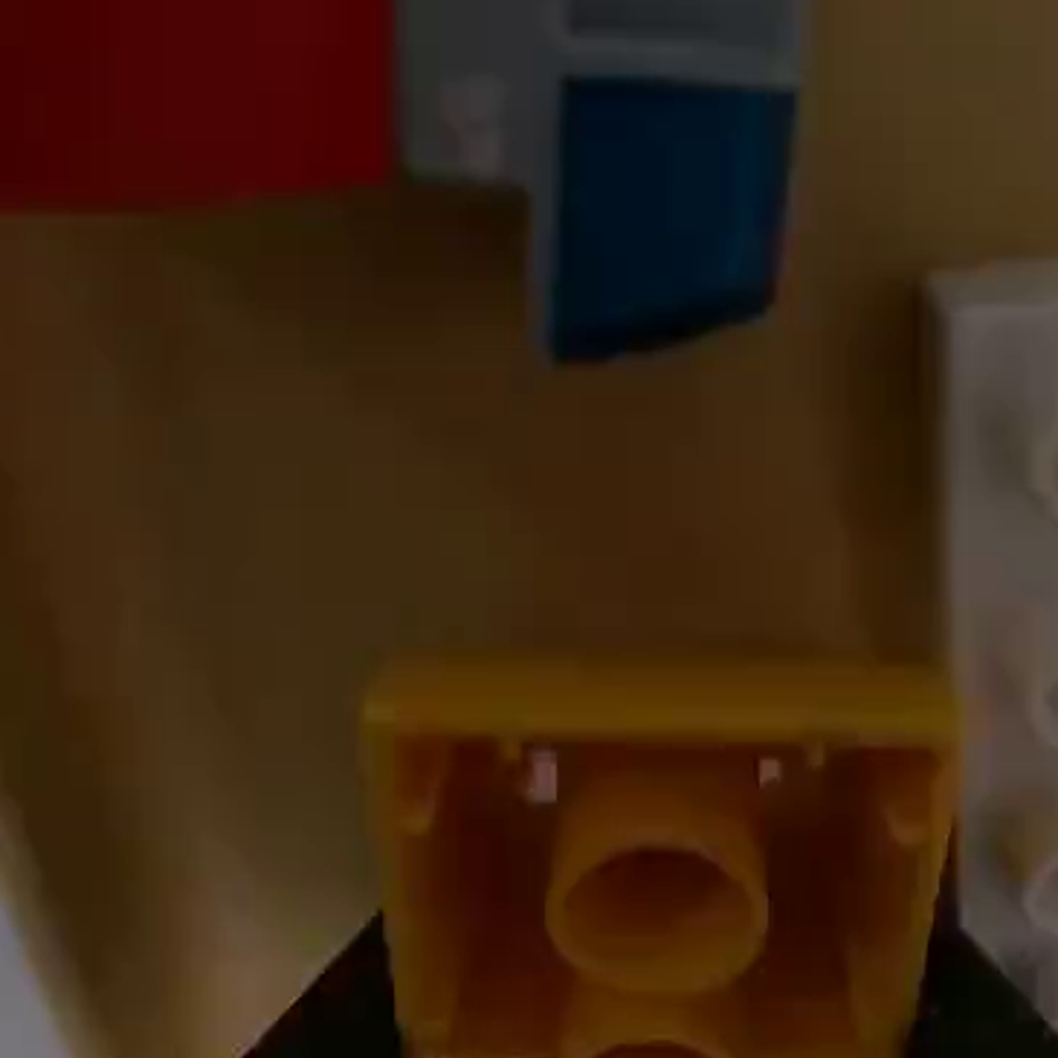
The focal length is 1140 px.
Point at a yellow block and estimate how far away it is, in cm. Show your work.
Location: (656, 786)
Edges: (386, 931), (929, 931)
Apparent size = 929 − 386 = 543 px
Real size ≈ 3.2 cm
Depth = focal length × real size ÷ apparent size = 1140 × 3.2 ÷ 543 = 6.7 cm
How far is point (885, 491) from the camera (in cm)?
7.7
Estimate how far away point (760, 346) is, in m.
0.073
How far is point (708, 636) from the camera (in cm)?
8.2
